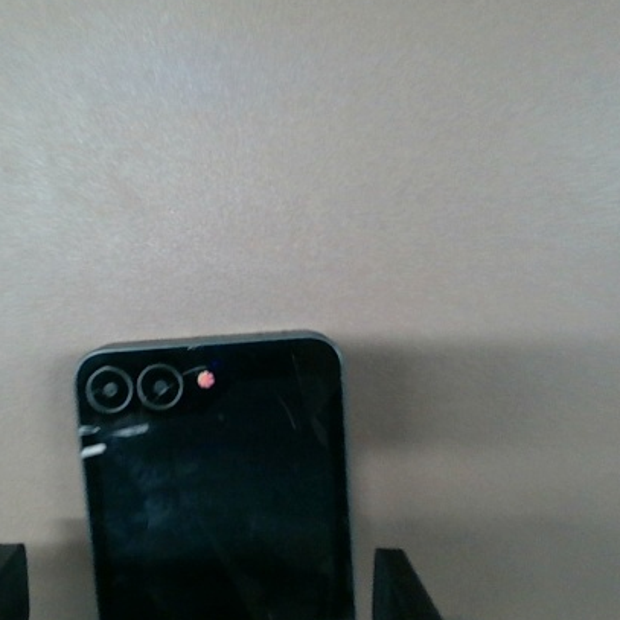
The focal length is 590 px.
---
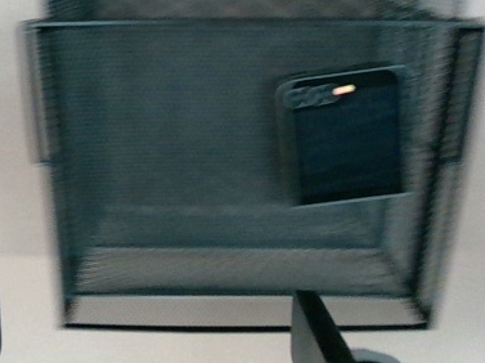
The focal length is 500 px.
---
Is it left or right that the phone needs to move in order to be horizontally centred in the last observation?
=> Left.
